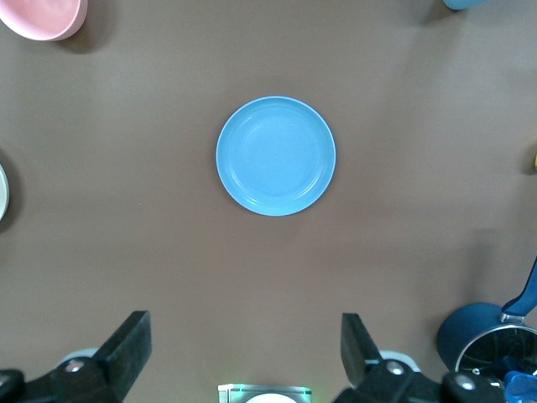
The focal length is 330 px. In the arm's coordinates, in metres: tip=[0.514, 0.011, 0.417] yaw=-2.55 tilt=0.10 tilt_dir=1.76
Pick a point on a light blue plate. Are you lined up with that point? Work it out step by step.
Light blue plate: at (276, 155)
Spot straight below the gripper: (271, 186)
Gap right in the picture ≈ 0.009 m
Gap up in the picture ≈ 0.054 m
Picture right, in the arm's axes = (cos(yaw), sin(yaw)) = (cos(-2.55), sin(-2.55)) = (-0.830, -0.558)
Picture up, in the arm's axes = (-sin(yaw), cos(yaw)) = (0.558, -0.830)
Move = gap right · picture right + gap up · picture up = 0.009 · (-0.830, -0.558) + 0.054 · (0.558, -0.830) = (0.023, -0.050) m
Target = tip + move = (0.514, 0.011) + (0.023, -0.050) = (0.537, -0.039) m
Distance to move = √(0.023² + (-0.050)²) = 0.055 m
Lined up (within 0.02 m)? 0.055 ≥ 0.02, so no
